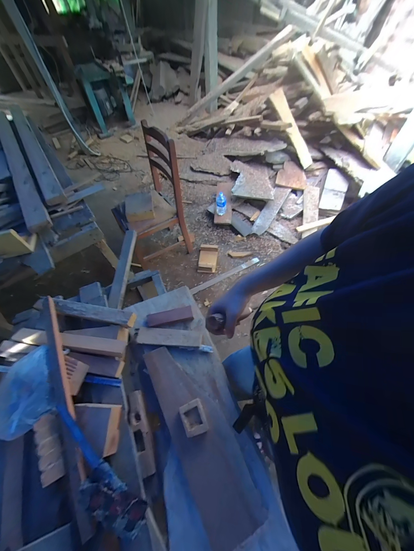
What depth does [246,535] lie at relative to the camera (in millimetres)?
508

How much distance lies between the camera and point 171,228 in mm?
2106

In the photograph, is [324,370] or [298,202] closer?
[324,370]

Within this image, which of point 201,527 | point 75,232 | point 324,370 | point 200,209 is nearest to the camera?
point 324,370

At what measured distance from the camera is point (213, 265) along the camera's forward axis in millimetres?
1810

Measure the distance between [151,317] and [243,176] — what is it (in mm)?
2057

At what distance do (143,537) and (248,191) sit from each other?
2.250 meters

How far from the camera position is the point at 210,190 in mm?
2569

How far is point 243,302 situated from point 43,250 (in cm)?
110.4

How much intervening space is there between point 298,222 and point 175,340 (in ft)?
6.377

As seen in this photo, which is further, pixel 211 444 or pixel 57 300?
pixel 57 300

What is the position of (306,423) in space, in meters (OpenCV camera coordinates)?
(0.085, 0.127, 0.179)

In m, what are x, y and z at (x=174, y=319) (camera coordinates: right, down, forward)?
(-0.127, 0.172, 0.813)

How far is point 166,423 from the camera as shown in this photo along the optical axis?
646 millimetres

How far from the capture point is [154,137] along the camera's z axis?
134.5 centimetres

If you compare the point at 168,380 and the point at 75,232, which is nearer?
the point at 168,380

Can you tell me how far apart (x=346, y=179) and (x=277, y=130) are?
0.930m

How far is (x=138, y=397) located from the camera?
692 mm

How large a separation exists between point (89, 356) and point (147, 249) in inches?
59.25

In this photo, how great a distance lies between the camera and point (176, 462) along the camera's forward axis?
0.603 meters

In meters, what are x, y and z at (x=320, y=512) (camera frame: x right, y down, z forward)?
(0.085, 0.178, 0.157)

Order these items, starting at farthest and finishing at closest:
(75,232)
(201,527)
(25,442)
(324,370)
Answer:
1. (75,232)
2. (25,442)
3. (201,527)
4. (324,370)

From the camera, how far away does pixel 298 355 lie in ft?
0.654
